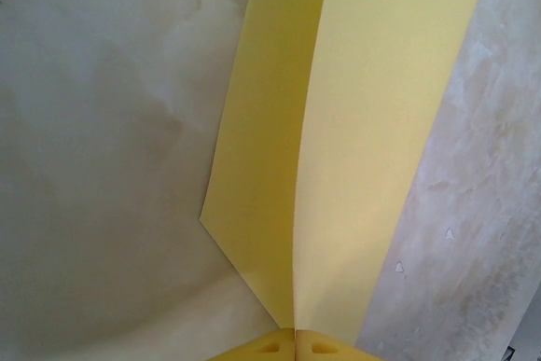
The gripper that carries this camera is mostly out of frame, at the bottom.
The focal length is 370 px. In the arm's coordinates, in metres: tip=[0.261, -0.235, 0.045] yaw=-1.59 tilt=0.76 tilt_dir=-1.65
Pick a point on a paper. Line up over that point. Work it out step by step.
Paper: at (359, 128)
Going straight down, the gripper lands at: (225, 289)
Error right in the image ~ 0.049 m
Error up in the image ~ 0.043 m
Image right, in the arm's axes = (cos(yaw), sin(yaw)) = (cos(-1.59), sin(-1.59)) = (-0.019, -1.000)
Image up, in the arm's axes = (-sin(yaw), cos(yaw)) = (1.000, -0.019)
Move = error right * image right + error up * image up = 0.049 * (-0.019, -1.000) + 0.043 * (1.000, -0.019) = (0.042, -0.050) m
Target = tip + move = (0.261, -0.235) + (0.042, -0.050) = (0.303, -0.285) m
Length of the move = sqrt(0.042**2 + (-0.050)**2) = 0.065 m
Lined up already (within 0.02 m)? 0.065 >= 0.02, so no
